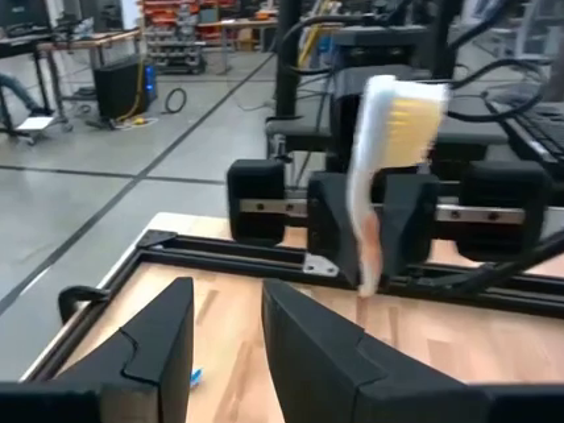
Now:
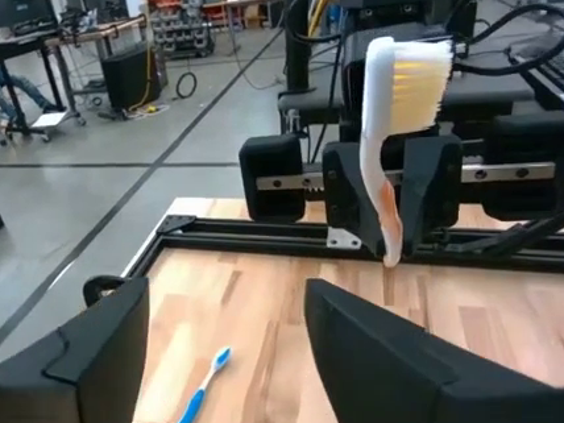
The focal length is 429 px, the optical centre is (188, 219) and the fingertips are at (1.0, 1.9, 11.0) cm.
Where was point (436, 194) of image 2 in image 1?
[414, 229]
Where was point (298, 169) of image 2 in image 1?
[281, 194]
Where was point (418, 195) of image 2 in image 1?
[397, 229]
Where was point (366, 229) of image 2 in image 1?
[345, 258]
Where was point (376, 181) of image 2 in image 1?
[362, 212]
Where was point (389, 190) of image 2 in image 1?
[374, 222]
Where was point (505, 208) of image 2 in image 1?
[476, 249]
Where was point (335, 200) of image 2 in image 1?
[316, 228]
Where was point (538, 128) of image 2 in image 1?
[511, 176]
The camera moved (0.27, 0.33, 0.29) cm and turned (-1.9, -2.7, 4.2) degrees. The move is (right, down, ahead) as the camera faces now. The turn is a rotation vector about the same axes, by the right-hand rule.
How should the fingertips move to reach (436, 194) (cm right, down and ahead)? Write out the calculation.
In image 1: (414, 229)
Lens distortion: small
With the camera's turn undone = (414, 229) rotated by (1.9, 2.7, -4.2) degrees = (440, 197)
Parallax in x = 440 − 436 = 4 px, too small to triangulate
Depth ≈ 24.1 cm
Right of the camera ≈ 14.1 cm
Down from the camera ≈ -1.5 cm
Offset = (right, down, depth) − fingertips = (14.1, -1.5, 24.1) − (1.0, 1.9, 11.0) = (13.1, -3.4, 13.1) cm
Would the fingertips close on that exact spot? no
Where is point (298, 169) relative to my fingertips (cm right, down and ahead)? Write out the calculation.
In image 1: (281, 194)
Lens distortion: small
With the camera's turn undone = (281, 194) rotated by (1.9, 2.7, -4.2) degrees = (300, 172)
Parallax in y = 172 − 169 = 3 px, too small to triangulate
Depth ≈ 29.0 cm
Right of the camera = (x − centre x) × depth ÷ focal length = (298 − 188) × 29.0 ÷ 429 = 7.4 cm
Down from the camera = (y − centre y) × depth ÷ focal length = (169 − 219) × 29.0 ÷ 429 = -3.4 cm
Offset = (right, down, depth) − fingertips = (7.4, -3.4, 29.0) − (1.0, 1.9, 11.0) = (6.4, -5.3, 18.0) cm
Would the fingertips close on that exact spot? no
